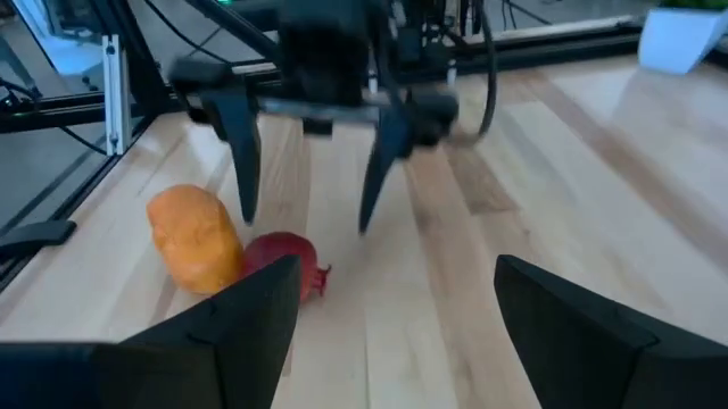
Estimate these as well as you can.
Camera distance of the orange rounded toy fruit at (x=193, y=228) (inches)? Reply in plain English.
Looking through the camera, the orange rounded toy fruit at (x=193, y=228) is about 9 in away.
